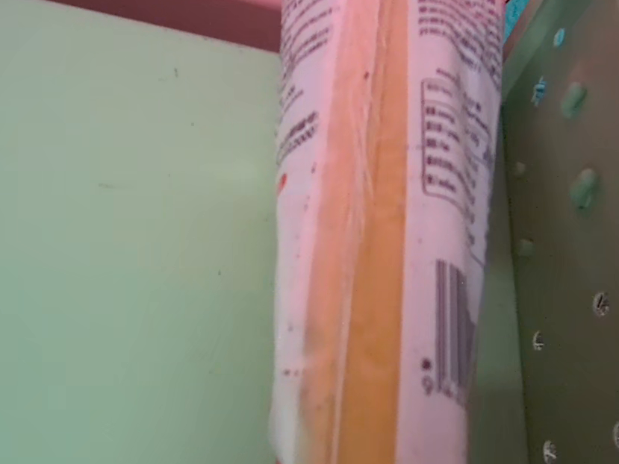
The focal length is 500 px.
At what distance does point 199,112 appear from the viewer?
178 mm

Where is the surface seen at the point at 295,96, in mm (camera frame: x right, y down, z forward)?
(-2, -28, 115)

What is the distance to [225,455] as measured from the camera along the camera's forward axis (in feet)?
0.426

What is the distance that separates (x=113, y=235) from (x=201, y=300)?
32 millimetres

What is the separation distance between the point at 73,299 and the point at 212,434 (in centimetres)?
5.1

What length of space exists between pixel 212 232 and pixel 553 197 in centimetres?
10.2

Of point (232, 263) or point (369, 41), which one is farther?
point (232, 263)

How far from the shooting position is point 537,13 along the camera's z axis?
15.6 cm

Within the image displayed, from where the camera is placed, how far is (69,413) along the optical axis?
132 mm

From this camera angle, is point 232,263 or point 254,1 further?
point 254,1

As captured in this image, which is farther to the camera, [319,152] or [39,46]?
[39,46]

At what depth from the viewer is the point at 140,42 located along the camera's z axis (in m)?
0.189

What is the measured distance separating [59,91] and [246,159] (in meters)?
0.063

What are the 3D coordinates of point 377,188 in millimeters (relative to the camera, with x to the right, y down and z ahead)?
(13, -7, 93)

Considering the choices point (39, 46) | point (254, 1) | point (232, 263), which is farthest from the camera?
point (254, 1)

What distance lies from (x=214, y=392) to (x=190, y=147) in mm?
75

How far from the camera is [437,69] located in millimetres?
107

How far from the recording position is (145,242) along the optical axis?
0.506ft

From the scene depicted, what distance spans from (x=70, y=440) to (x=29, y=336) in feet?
0.093

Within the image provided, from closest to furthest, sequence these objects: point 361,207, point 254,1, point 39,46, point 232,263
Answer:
point 361,207, point 232,263, point 39,46, point 254,1

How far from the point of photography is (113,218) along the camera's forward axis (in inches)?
6.17

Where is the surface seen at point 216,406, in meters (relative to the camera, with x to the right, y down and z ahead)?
(-0.024, 0.043, 0.135)

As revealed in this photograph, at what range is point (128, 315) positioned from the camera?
144 millimetres
